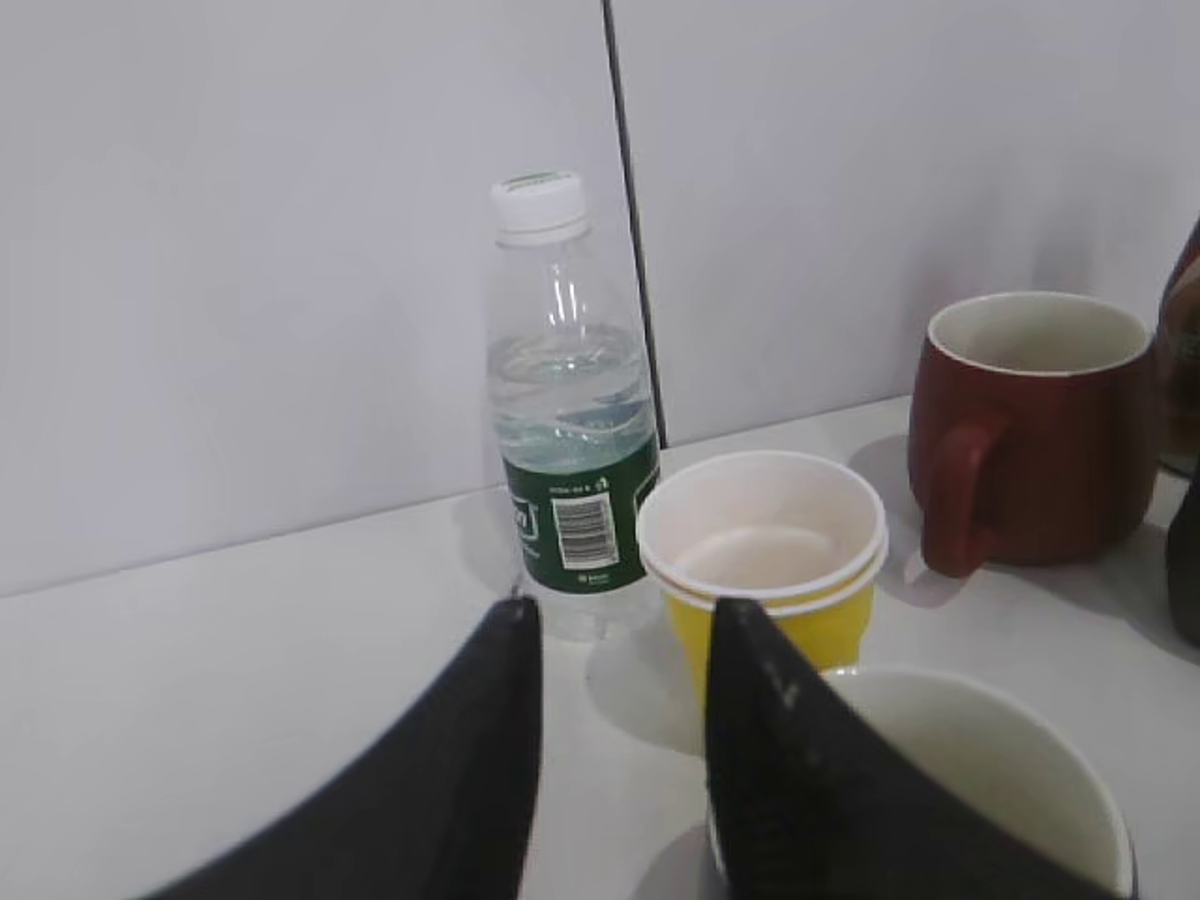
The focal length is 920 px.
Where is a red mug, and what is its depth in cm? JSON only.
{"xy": [1032, 422], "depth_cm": 32.4}
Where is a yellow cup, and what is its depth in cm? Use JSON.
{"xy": [773, 565], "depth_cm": 29.5}
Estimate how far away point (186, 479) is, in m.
0.43
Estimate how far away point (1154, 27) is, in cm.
43.9
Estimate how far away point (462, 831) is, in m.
0.07
